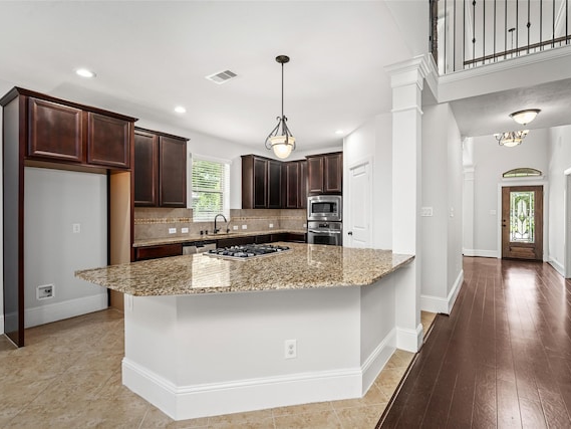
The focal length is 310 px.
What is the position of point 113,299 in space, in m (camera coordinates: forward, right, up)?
(4.12, -2.25, -1.12)

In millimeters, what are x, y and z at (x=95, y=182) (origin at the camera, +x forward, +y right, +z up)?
(3982, -2397, 408)

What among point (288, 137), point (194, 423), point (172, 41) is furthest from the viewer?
point (288, 137)

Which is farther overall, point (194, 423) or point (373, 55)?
point (373, 55)

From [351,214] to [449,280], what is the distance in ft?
6.18

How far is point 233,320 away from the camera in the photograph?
1927 mm

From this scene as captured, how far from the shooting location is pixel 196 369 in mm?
1892

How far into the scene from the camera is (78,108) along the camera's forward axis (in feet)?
10.8

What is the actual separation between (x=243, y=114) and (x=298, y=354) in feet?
10.9

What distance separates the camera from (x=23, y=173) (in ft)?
9.64

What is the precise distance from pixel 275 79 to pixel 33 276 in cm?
342

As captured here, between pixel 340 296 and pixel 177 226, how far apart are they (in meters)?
3.69

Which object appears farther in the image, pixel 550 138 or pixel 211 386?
pixel 550 138

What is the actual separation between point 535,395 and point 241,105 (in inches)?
156

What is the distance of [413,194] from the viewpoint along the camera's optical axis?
2720 mm

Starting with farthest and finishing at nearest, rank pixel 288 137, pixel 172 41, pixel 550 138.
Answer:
pixel 550 138 > pixel 288 137 > pixel 172 41

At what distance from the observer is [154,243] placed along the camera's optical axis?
13.1 feet

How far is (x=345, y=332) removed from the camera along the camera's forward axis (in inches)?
80.8

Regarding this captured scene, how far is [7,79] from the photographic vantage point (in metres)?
3.28

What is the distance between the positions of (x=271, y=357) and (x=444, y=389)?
4.14 feet

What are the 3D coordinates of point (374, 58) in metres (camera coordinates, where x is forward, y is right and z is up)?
(2.75, 0.81, 1.40)

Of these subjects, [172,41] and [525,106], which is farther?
[525,106]

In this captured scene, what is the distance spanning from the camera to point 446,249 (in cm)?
358
